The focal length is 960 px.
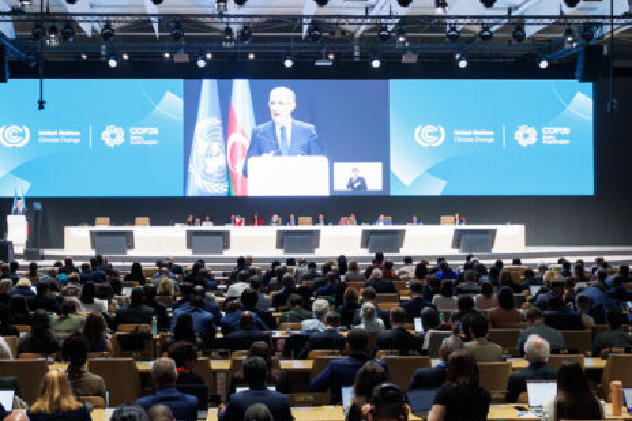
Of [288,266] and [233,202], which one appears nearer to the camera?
[288,266]

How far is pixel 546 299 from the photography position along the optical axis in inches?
405

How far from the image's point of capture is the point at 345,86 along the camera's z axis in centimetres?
2398

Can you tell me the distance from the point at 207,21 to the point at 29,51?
19.7 ft

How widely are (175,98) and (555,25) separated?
9644 millimetres

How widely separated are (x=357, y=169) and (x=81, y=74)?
7618 millimetres

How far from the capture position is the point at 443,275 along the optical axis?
1398cm

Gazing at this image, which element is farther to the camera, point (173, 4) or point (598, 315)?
point (173, 4)

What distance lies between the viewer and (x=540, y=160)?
2475cm

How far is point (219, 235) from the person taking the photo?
73.3 feet

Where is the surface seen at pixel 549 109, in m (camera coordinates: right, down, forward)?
(5.96, -2.58, 24.75)

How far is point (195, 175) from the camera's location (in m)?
23.6

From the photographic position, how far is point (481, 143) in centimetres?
2453

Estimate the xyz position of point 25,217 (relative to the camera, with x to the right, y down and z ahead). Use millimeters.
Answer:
(-6969, 161, 22709)

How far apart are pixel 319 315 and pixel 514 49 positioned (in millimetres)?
16559

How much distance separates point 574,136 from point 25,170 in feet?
45.6

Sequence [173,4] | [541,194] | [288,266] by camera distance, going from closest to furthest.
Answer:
[288,266]
[173,4]
[541,194]

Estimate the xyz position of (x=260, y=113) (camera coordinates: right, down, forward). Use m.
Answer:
(-1.38, -2.42, 23.88)

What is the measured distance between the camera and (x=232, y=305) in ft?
35.1

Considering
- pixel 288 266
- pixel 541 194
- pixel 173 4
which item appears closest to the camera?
pixel 288 266

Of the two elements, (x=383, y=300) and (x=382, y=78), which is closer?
(x=383, y=300)

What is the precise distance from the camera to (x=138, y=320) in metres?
9.70

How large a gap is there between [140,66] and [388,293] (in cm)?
1385
